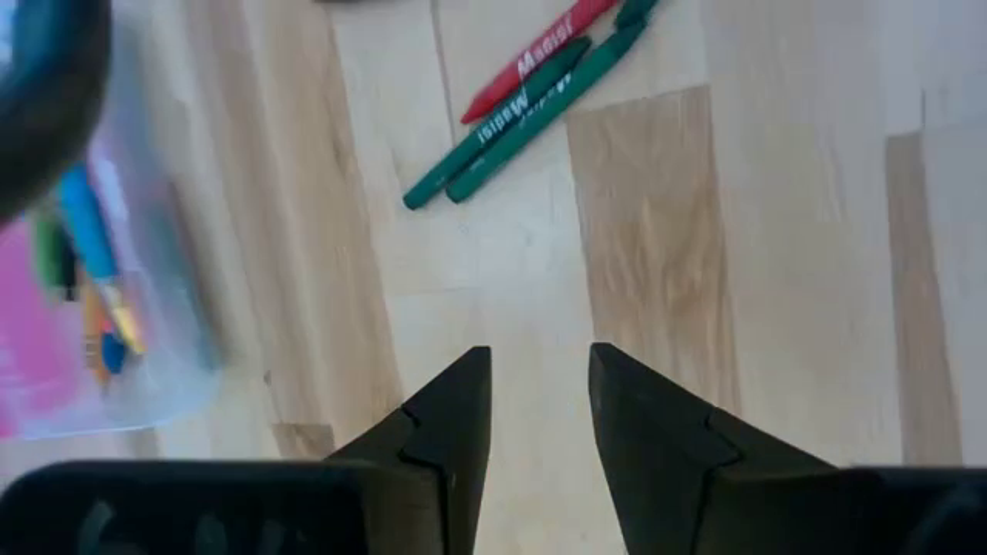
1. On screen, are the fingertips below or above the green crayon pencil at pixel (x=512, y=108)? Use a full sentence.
The fingertips appear below the green crayon pencil at pixel (x=512, y=108) in the shot.
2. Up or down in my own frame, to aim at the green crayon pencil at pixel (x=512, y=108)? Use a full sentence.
In the camera picture, the vertical way to aim at the green crayon pencil at pixel (x=512, y=108) is up.
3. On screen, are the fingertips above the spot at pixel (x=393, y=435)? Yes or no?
Yes.
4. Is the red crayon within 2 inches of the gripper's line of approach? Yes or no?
no
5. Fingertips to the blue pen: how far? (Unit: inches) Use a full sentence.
From the fingertips, the distance to the blue pen comes to 10.0 inches.
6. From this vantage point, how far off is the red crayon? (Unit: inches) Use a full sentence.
The estimated depth of the red crayon from the camera is 6.4 inches.
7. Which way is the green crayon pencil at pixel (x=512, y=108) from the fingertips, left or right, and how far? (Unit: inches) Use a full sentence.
Seen from the wrist camera, the green crayon pencil at pixel (x=512, y=108) is offset from the fingertips by 0.2 inches to the left.
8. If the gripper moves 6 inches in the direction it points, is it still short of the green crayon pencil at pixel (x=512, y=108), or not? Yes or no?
no
